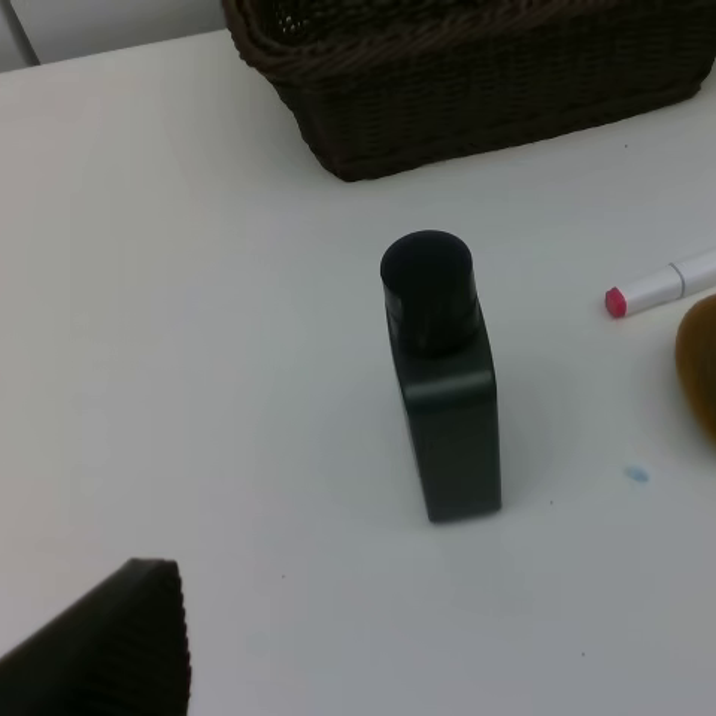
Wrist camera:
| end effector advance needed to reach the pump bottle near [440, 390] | 7 inches |
